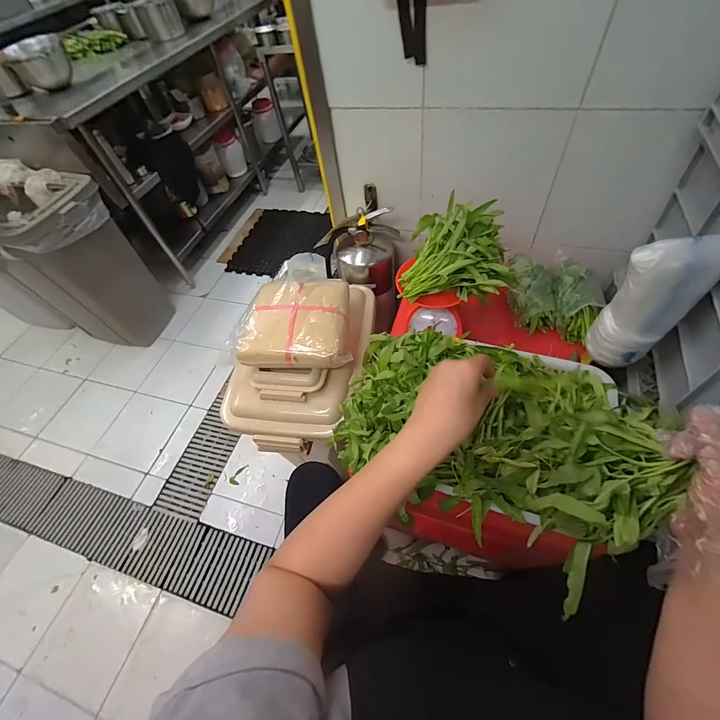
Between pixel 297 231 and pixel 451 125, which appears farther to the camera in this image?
pixel 297 231

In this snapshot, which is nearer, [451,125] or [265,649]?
[265,649]

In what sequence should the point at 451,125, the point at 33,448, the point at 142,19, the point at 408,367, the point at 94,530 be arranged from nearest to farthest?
the point at 408,367
the point at 451,125
the point at 94,530
the point at 33,448
the point at 142,19

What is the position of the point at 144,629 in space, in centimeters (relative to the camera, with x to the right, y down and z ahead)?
(-68.3, 86.0, 108.1)

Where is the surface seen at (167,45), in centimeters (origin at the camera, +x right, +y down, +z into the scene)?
(-97.7, -160.5, 176.3)

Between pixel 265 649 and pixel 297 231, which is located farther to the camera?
pixel 297 231

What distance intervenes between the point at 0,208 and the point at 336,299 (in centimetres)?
169.6

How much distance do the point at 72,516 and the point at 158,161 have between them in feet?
5.568

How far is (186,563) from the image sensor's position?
46.25 inches

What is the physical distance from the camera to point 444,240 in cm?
68.5

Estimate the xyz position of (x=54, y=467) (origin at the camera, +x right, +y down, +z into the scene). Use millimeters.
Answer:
(-1305, 462, 1471)

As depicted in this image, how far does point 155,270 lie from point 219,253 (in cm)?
44.7

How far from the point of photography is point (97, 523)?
1.298 meters

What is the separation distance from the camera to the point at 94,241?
145.2 centimetres

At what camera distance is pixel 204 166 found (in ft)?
6.910

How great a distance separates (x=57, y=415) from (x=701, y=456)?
7.232 feet

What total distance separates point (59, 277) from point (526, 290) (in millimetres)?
1784

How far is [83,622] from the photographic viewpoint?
3.611 feet

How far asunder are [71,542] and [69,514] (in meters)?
0.116

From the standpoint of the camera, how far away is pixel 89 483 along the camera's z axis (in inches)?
54.59

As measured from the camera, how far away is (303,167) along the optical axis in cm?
246.1

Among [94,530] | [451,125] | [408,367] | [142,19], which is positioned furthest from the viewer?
[142,19]

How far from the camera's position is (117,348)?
180.4 centimetres
